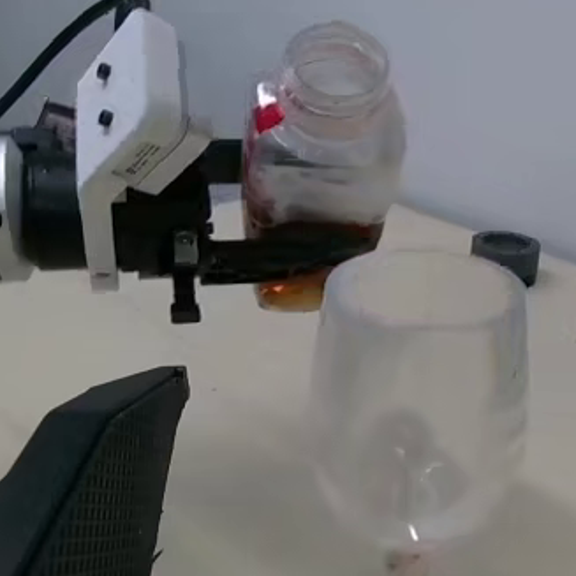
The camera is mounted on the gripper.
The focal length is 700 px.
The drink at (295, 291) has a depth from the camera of 30 cm.
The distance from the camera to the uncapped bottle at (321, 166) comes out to 26 cm.
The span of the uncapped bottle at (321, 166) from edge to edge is 6 cm.
